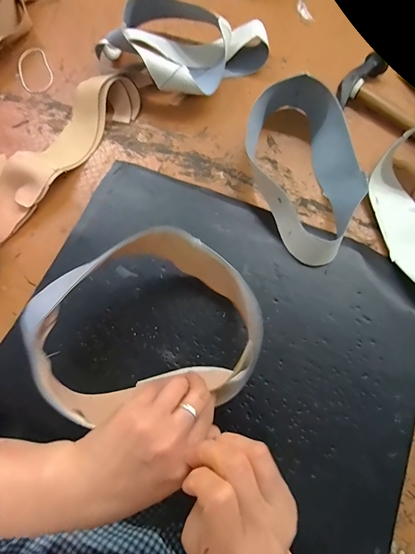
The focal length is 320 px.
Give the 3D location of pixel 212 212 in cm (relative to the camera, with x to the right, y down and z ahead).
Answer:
(0.6, -7.8, 38.6)

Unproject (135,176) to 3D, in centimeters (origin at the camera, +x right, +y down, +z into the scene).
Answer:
(-9.2, -12.8, 40.4)

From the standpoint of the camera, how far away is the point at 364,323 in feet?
1.121

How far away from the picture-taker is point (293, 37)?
0.522m

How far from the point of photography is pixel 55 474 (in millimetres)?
223

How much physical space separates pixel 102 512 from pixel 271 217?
1.074 ft

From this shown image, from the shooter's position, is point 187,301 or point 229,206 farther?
point 229,206

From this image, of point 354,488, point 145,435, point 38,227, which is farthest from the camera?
point 38,227

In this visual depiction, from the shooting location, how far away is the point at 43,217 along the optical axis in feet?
1.321

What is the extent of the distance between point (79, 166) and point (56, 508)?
0.377 metres

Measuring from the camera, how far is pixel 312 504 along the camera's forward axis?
0.287m

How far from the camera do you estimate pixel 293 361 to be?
1.079ft

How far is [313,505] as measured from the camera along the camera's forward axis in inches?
11.29

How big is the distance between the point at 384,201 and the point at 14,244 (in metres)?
0.466

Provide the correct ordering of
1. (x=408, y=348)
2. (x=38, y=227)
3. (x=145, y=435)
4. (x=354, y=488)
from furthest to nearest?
1. (x=38, y=227)
2. (x=408, y=348)
3. (x=354, y=488)
4. (x=145, y=435)

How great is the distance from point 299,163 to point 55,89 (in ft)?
1.242

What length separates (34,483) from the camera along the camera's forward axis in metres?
0.220

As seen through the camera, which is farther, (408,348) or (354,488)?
(408,348)

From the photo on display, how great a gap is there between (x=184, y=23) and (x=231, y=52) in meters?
0.110

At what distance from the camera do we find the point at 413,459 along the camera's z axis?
318 mm

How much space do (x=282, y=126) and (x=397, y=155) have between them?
161mm

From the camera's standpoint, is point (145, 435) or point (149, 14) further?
point (149, 14)

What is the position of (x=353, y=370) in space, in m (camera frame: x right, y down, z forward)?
(0.149, 0.096, 0.325)
